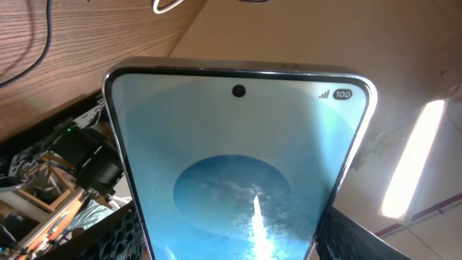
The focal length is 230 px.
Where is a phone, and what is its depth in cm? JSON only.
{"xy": [240, 131], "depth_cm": 7.1}
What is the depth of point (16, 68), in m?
0.266
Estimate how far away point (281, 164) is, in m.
0.077
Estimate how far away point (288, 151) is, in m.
0.074
